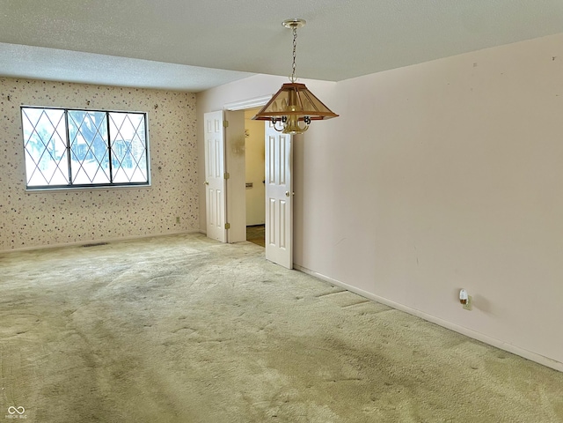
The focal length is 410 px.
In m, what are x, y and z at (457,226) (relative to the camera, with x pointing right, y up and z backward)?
(1.37, -0.12, -3.15)

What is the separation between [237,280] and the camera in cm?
446

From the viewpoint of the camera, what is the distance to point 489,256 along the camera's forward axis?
2.95 metres

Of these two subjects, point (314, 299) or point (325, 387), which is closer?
point (325, 387)

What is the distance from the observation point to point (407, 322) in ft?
11.1

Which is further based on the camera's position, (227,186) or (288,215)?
(227,186)

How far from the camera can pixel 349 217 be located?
13.5 feet

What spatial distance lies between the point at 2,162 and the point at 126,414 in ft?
16.1

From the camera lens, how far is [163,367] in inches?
104

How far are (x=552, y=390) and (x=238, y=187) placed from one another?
483cm

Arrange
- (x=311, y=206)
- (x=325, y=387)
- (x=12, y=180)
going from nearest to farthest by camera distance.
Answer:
1. (x=325, y=387)
2. (x=311, y=206)
3. (x=12, y=180)

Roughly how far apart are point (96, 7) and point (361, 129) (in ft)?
8.27

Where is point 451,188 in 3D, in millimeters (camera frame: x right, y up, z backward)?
(1326, 182, -3160)

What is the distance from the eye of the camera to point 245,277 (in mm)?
4590

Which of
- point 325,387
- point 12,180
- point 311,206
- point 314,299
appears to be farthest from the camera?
point 12,180

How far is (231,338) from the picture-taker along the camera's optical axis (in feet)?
10.0

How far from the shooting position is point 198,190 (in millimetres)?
7273

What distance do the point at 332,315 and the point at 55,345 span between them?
85.4 inches

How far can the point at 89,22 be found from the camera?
2.36 m

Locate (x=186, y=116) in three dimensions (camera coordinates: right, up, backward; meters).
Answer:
(-1.65, 1.64, -7.04)

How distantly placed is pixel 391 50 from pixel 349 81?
1084 mm

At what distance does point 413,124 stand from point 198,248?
3.71 m

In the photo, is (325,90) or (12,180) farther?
(12,180)
